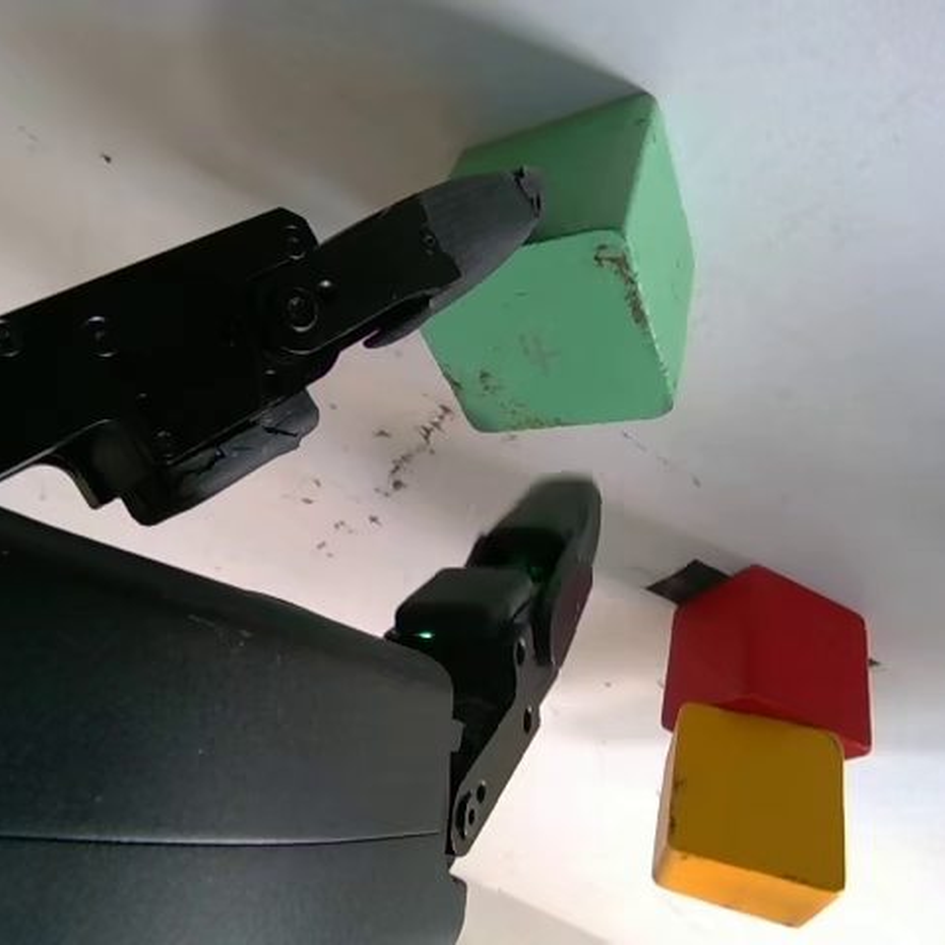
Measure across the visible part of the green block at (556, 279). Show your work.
True size ≈ 6.6 cm
Edge pixels: (544, 124), (569, 424)
Apparent size = √((569 − 544)² + (424 − 124)²) = 301 px
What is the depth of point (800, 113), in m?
0.15
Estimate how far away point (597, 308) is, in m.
0.14
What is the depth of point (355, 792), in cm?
8.2
